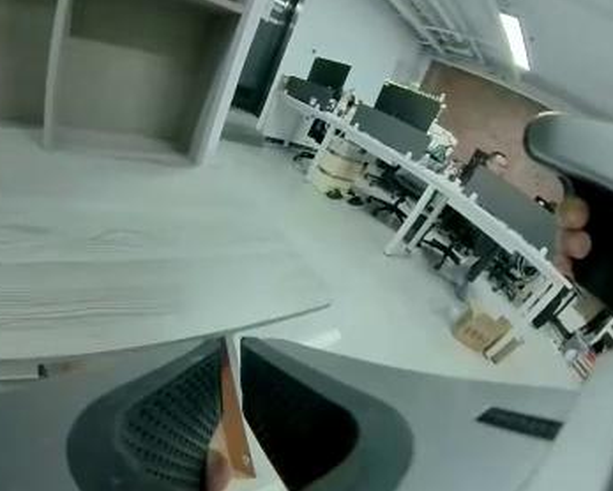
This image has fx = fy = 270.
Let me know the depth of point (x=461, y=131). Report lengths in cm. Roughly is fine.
approximately 430 centimeters
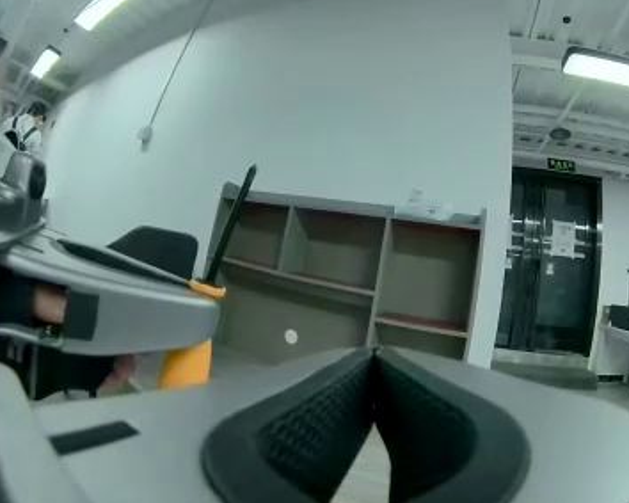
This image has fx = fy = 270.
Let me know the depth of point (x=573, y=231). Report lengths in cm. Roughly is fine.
approximately 239 centimeters
